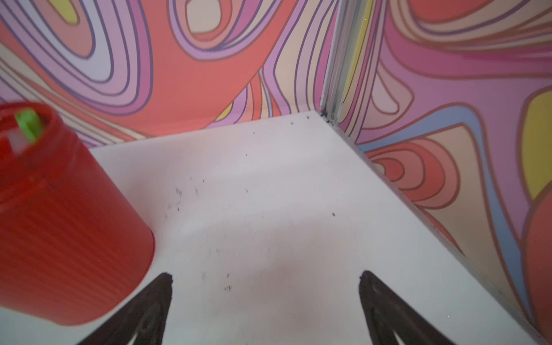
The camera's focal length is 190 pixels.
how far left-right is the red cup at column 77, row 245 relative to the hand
13.6 cm left

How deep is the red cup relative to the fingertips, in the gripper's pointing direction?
Roughly 3.8 cm

